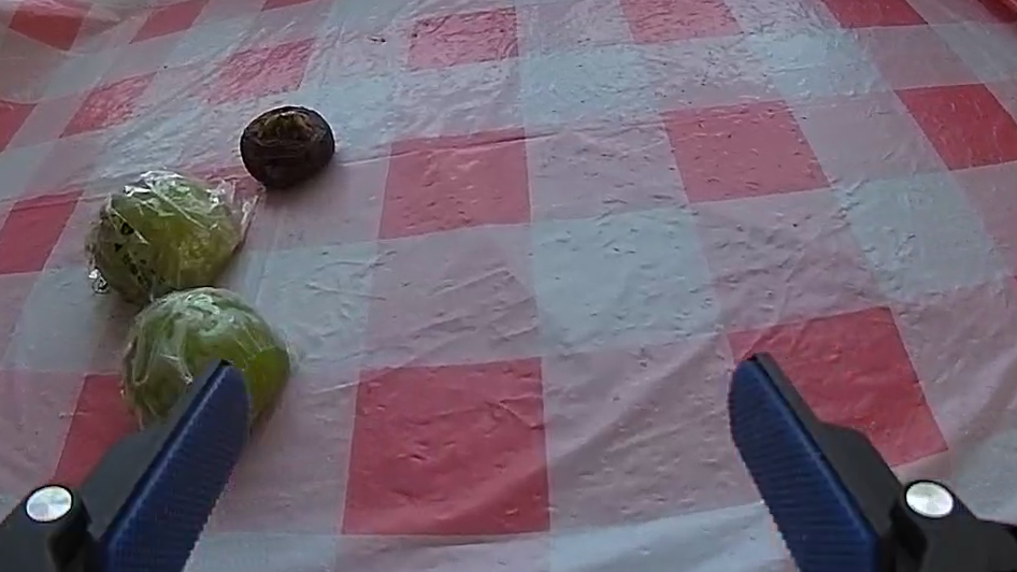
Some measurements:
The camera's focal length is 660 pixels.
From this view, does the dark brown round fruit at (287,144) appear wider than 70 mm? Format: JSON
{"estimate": false}
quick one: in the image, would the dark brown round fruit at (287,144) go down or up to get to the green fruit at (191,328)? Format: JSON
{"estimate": "down"}
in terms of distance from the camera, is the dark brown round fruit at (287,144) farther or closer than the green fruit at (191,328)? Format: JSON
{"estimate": "farther"}
